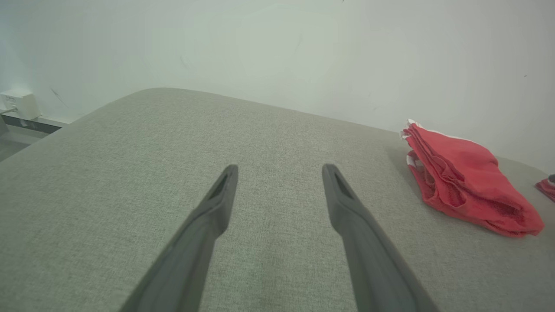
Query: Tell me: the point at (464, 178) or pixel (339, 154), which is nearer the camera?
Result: point at (464, 178)
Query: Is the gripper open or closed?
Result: The gripper is open.
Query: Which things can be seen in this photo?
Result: A folded red cloth, part of another reddish item at the right edge, a grey surface, a pale wall, a white object at the far left and two dark gripper fingers.
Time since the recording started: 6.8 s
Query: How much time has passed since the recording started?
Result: 6.8 s
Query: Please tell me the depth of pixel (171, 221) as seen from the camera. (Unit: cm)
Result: 19.6
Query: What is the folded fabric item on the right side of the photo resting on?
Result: A grey, carpet-like surface
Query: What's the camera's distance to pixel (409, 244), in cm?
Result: 21.6
